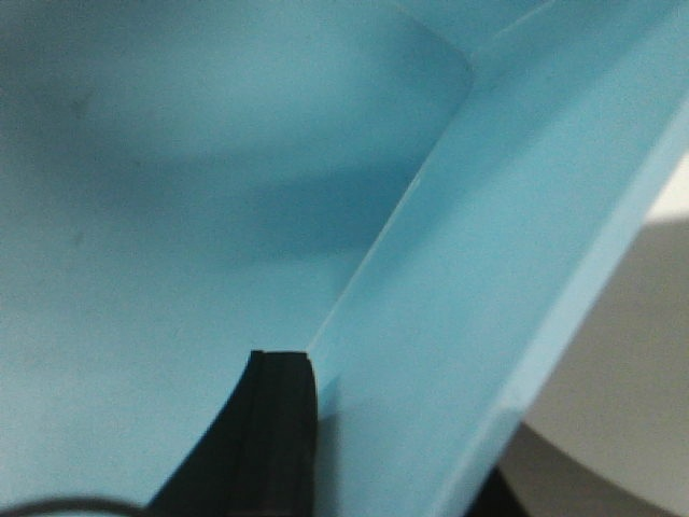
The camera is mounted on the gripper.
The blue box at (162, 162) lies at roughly 0.159m from the camera.
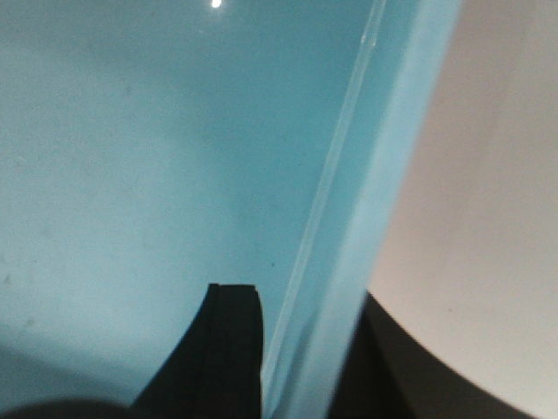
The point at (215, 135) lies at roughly 0.174m from the camera.
